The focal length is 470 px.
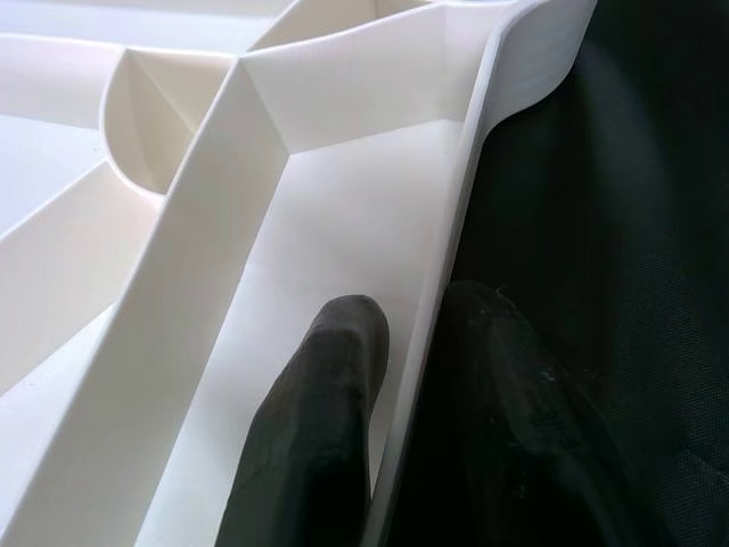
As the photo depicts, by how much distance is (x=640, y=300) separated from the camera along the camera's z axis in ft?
0.362

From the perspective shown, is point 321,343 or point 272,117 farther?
point 272,117

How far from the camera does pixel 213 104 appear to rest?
0.123 meters

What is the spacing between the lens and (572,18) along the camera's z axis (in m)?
0.109

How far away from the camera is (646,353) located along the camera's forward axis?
104 millimetres

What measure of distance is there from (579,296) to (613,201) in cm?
3.1

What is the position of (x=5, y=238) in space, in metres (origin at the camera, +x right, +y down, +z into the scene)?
(-0.099, -0.009, 0.124)

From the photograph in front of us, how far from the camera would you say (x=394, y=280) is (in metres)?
0.121

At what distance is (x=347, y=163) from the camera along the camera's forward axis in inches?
5.85

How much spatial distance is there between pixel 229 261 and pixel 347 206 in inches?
1.51

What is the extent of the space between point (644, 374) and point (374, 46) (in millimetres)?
103

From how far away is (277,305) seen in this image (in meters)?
0.128

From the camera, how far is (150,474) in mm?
108

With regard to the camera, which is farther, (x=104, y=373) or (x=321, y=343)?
(x=104, y=373)

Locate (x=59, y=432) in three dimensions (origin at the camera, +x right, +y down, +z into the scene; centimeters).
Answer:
(-5.7, 2.9, 8.5)

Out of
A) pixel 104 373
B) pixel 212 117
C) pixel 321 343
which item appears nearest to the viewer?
pixel 321 343

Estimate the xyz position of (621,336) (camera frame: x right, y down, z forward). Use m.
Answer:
(0.058, 0.015, 0.107)

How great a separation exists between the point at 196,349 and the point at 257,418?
6.3cm

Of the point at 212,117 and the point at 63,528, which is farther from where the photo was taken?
the point at 212,117

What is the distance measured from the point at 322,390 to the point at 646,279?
0.296ft

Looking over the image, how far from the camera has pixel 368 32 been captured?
11.9 cm

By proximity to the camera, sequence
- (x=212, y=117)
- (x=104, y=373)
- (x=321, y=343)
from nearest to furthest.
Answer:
(x=321, y=343)
(x=104, y=373)
(x=212, y=117)

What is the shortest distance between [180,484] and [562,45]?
0.466 feet
